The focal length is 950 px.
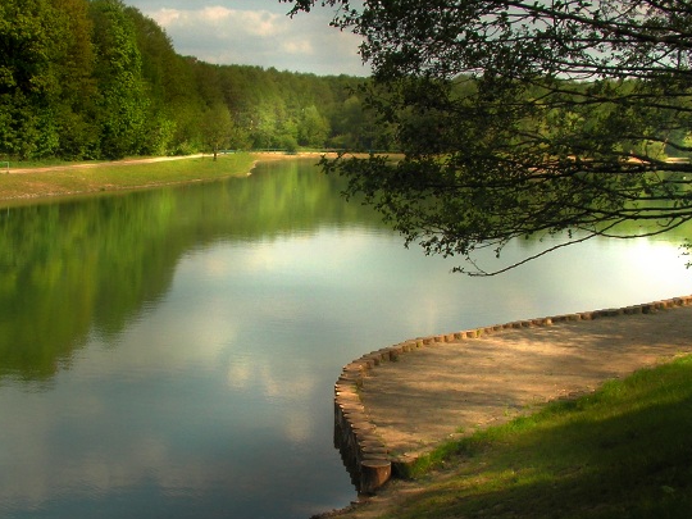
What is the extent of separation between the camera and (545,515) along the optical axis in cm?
672

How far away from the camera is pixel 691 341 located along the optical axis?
14484 millimetres

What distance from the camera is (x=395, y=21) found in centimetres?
615

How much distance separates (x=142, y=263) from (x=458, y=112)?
20.3 metres

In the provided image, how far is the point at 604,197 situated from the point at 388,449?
4071 mm

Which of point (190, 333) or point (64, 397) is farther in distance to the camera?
point (190, 333)

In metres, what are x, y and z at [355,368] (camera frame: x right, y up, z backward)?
(0.12, -1.44, -12.63)

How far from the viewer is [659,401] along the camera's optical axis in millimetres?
9760

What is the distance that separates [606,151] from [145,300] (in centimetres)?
1520

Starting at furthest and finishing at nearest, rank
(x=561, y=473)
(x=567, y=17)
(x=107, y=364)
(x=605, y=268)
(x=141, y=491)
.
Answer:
(x=605, y=268) > (x=107, y=364) > (x=141, y=491) > (x=561, y=473) > (x=567, y=17)

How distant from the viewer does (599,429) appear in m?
9.23

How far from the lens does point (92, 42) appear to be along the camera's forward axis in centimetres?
6185

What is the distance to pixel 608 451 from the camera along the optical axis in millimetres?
8244

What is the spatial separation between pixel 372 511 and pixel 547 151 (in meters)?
3.63

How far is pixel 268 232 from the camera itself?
34.3m

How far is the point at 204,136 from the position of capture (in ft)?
259

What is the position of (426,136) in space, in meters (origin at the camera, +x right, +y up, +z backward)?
(0.53, 0.82, -6.43)

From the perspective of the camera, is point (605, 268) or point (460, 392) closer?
point (460, 392)

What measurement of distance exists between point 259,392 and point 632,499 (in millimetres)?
7451

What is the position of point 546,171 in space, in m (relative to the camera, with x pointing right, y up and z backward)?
(1.34, 0.59, -6.50)

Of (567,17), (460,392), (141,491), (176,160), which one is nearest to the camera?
(567,17)

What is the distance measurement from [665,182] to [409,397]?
5.96 metres
